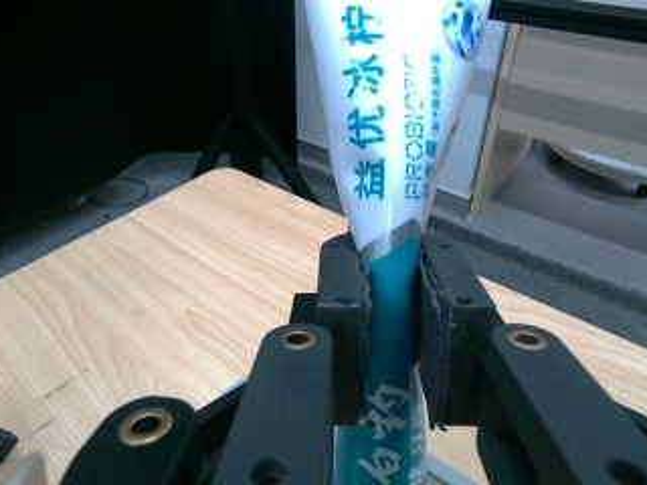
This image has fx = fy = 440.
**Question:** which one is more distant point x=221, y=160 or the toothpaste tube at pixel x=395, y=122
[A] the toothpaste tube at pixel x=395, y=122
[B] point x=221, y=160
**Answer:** B

